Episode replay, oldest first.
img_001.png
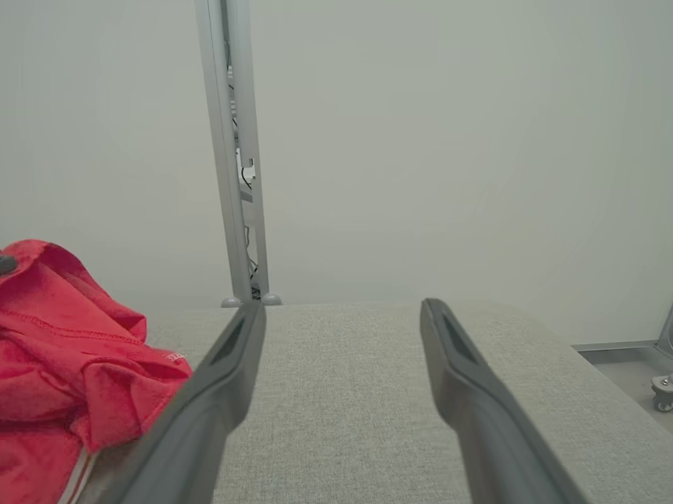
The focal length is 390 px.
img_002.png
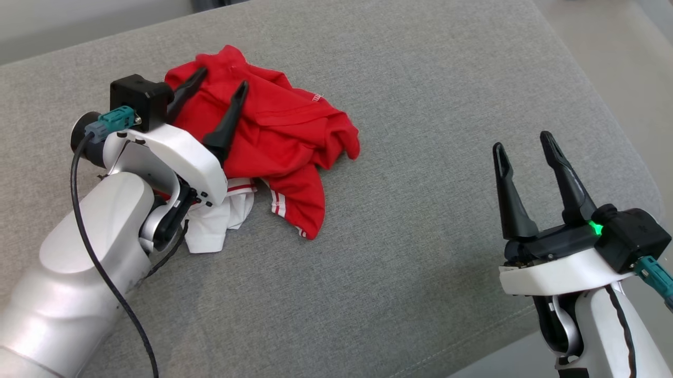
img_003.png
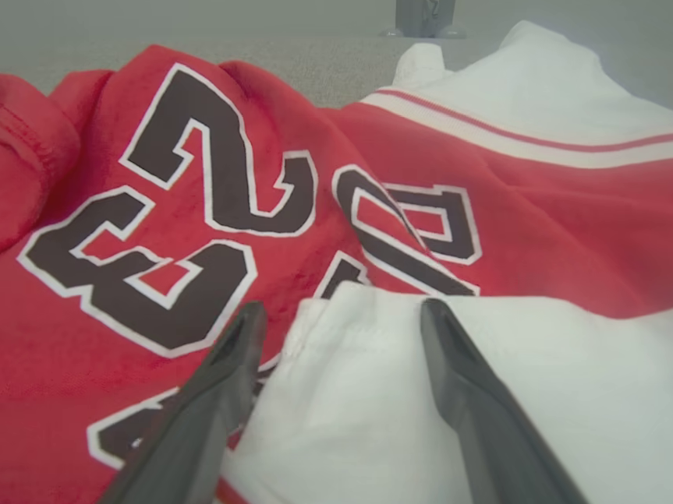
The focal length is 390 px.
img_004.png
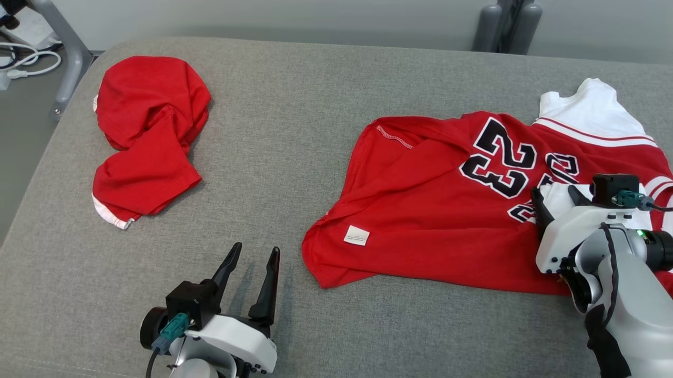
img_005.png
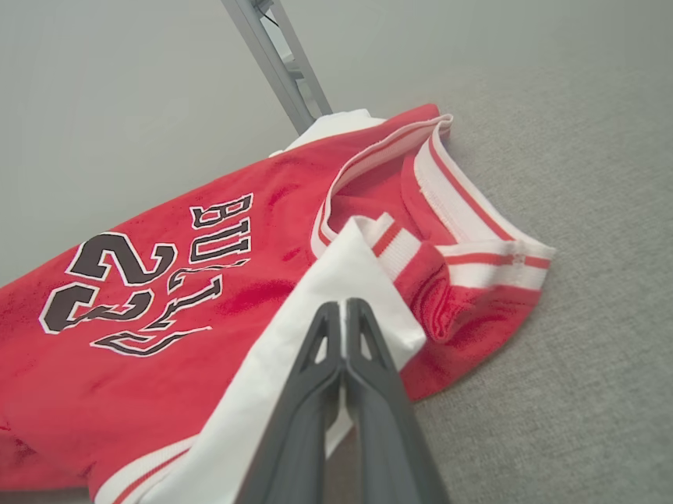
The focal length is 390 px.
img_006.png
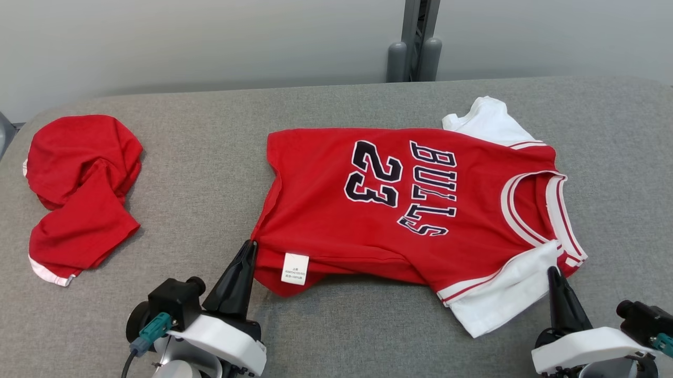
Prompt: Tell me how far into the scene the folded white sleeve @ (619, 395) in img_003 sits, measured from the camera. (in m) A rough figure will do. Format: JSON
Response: {"estimate_m": 0.09}

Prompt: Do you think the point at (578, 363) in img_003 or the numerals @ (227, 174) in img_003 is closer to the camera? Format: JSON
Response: {"estimate": "point at (578, 363) in img_003"}

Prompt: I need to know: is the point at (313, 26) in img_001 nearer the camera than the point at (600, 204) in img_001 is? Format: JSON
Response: {"estimate": true}

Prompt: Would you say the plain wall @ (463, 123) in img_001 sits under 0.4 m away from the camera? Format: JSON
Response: {"estimate": false}

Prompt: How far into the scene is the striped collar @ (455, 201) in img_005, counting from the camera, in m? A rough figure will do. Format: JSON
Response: {"estimate_m": 0.17}

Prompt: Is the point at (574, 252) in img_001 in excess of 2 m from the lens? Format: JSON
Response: {"estimate": false}

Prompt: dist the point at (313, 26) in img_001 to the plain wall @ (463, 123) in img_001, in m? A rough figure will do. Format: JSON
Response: {"estimate_m": 0.29}

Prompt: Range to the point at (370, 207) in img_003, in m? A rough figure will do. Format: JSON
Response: {"estimate_m": 0.12}

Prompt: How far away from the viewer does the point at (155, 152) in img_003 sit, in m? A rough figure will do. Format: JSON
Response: {"estimate_m": 0.14}

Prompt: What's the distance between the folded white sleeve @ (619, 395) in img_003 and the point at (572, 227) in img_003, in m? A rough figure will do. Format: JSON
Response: {"estimate_m": 0.05}

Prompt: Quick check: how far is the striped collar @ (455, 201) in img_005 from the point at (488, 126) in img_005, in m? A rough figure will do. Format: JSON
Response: {"estimate_m": 0.10}

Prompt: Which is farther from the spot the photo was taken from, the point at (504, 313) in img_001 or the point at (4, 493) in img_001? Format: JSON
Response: {"estimate": "point at (504, 313) in img_001"}

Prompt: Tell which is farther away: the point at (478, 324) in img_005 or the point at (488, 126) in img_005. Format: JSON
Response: {"estimate": "point at (488, 126) in img_005"}

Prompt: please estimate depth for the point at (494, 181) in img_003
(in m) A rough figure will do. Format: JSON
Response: {"estimate_m": 0.12}

